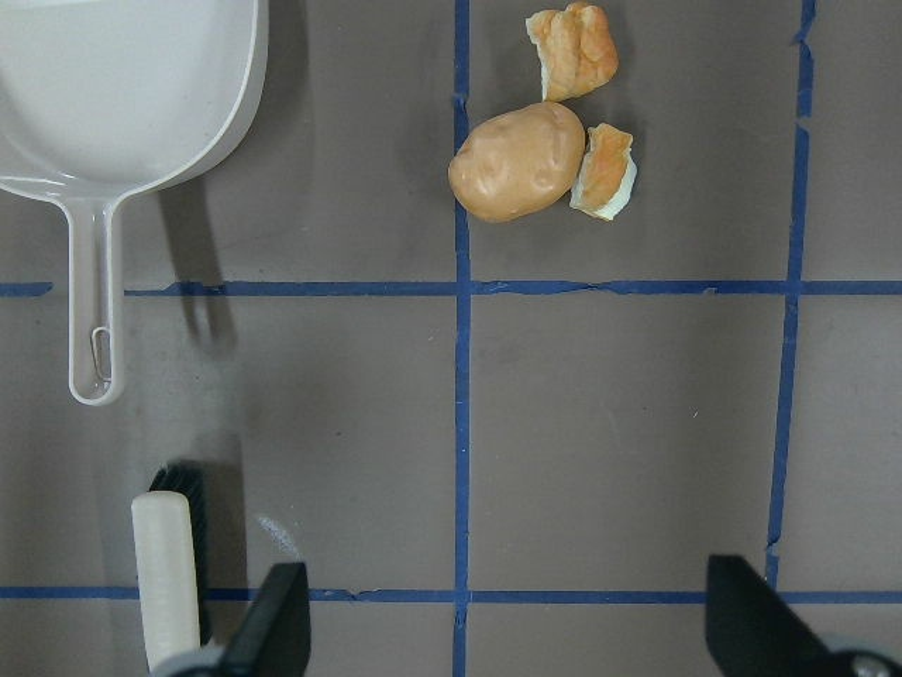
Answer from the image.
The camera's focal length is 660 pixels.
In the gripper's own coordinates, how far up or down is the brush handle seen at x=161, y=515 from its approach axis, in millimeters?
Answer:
Down by 94 millimeters
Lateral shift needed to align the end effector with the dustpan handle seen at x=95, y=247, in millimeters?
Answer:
Left by 235 millimeters
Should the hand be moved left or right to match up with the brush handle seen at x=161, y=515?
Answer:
Left
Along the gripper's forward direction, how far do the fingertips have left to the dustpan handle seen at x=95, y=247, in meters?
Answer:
Approx. 0.255 meters
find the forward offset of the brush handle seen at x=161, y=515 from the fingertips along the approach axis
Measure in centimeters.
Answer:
Approx. 27.5 centimeters
